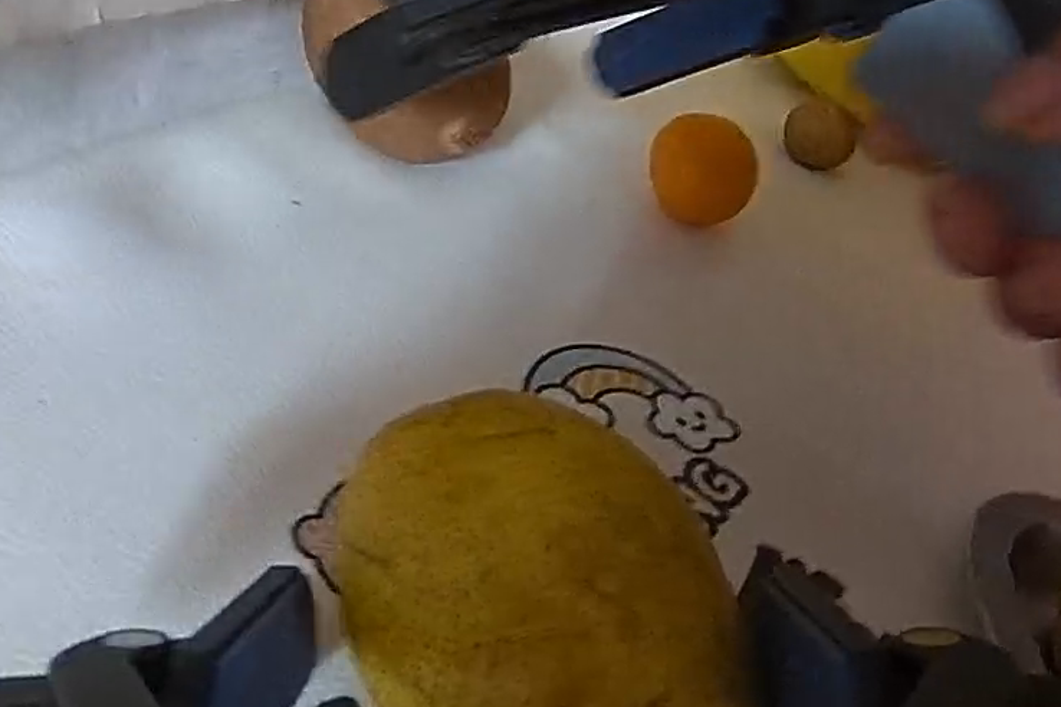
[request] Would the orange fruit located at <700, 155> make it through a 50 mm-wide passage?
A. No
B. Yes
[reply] B
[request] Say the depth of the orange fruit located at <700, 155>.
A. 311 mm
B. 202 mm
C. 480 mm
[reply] A
